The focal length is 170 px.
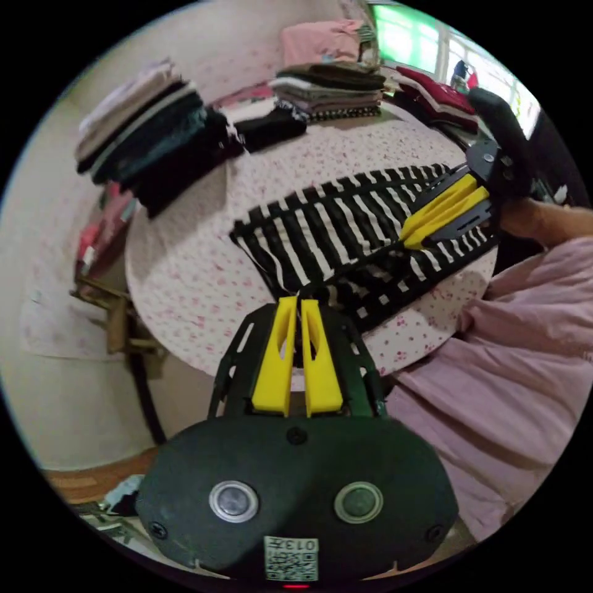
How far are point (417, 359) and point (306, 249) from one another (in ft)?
0.989

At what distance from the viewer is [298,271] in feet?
1.062

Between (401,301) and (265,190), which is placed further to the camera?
(265,190)

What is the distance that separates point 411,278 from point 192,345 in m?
0.482

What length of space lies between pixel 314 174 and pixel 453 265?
40.1 centimetres

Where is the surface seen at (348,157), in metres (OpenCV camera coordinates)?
(0.143, -0.421, 0.392)

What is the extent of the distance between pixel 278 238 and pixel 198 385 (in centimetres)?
146.6

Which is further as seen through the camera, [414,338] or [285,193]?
[285,193]

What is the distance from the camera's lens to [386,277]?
0.970 feet

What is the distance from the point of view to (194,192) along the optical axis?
18.06 inches

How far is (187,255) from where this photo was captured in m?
0.401

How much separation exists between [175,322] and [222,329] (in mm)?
152

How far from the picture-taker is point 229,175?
17.31 inches

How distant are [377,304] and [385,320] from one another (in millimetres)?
35

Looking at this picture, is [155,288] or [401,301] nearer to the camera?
[401,301]

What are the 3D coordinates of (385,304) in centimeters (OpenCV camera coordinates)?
(15.5, 0.5, 29.0)

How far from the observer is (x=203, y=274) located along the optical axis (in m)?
0.378

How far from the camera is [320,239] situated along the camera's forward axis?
333 mm

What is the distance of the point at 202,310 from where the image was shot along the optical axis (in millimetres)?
359

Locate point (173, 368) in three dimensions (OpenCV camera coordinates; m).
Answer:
(-1.169, 0.620, 1.307)

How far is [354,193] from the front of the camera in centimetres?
34.7
